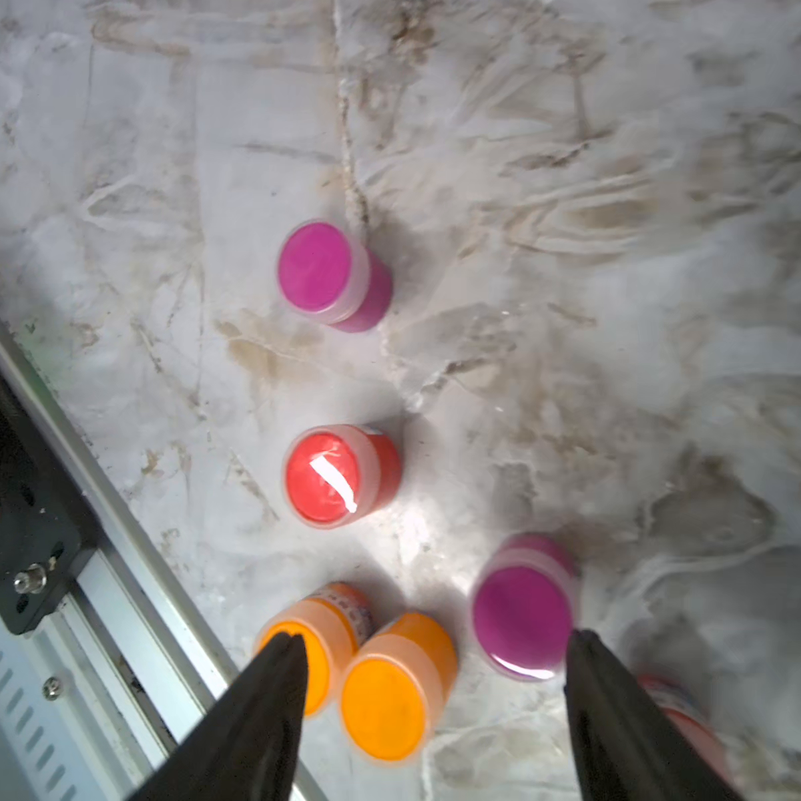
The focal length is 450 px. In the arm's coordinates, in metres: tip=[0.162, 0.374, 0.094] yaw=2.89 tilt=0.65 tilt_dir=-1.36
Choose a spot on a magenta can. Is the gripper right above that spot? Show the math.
Magenta can: at (522, 625)
Where the gripper would land: (482, 595)
Gap right in the picture ≈ 0.012 m
Gap up in the picture ≈ -0.006 m
Picture right, in the arm's axes = (cos(yaw), sin(yaw)) = (cos(2.89), sin(2.89)) = (-0.969, 0.249)
Picture up, in the arm's axes = (-sin(yaw), cos(yaw)) = (-0.249, -0.969)
Move = gap right * picture right + gap up * picture up = 0.012 * (-0.969, 0.249) + (-0.006) * (-0.249, -0.969) = (-0.010, 0.009) m
Goal = tip + move = (0.162, 0.374) + (-0.010, 0.009) = (0.152, 0.383) m
Distance to move = sqrt((-0.010)^2 + 0.009^2) = 0.013 m
Lined up (within 0.02 m)? 0.013 < 0.02, so yes
